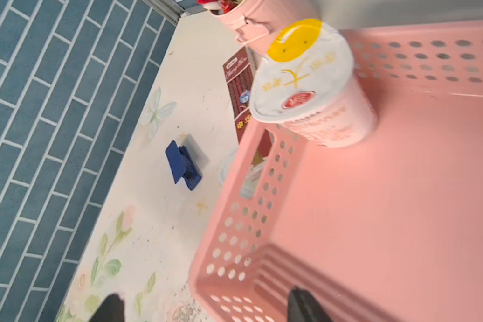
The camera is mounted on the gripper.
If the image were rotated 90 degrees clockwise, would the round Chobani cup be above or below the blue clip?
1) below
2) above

1

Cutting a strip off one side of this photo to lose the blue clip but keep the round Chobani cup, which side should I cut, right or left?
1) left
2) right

1

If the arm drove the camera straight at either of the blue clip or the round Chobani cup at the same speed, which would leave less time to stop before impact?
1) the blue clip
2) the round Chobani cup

2

